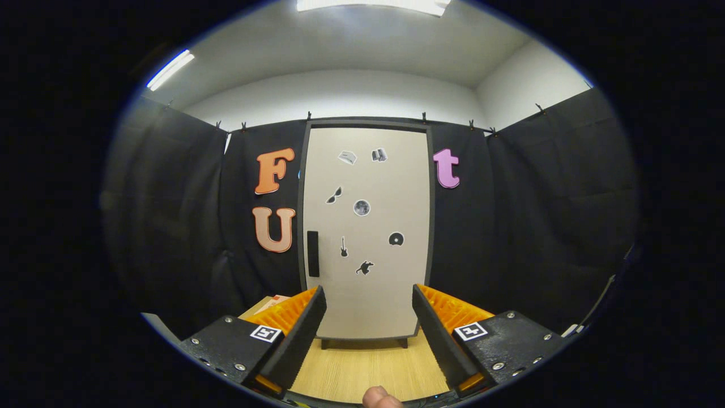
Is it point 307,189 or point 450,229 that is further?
point 450,229

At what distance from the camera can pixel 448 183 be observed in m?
0.961

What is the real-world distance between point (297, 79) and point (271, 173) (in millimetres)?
1189

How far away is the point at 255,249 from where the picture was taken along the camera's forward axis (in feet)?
3.192

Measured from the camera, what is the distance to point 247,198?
0.979m

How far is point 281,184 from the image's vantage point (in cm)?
99.8

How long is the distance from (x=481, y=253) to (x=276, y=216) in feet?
4.089

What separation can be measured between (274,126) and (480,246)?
1581 millimetres

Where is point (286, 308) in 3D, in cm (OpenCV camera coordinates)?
(-5.5, 7.6, 10.2)

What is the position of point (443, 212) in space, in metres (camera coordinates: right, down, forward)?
(0.415, 0.008, 0.958)

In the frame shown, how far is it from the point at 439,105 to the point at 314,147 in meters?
1.478

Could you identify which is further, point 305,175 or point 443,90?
point 443,90

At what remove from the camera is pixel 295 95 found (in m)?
1.202

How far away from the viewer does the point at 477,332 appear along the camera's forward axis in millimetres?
60

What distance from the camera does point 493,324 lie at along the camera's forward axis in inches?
2.43

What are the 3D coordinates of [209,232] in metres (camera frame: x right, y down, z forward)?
(-0.996, 0.149, 0.847)

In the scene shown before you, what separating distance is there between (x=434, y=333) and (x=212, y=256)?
1.303 meters

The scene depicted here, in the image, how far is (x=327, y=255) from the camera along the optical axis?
372mm

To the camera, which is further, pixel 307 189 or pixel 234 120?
pixel 234 120

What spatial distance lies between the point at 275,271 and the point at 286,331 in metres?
1.089

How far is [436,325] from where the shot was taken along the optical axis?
84mm
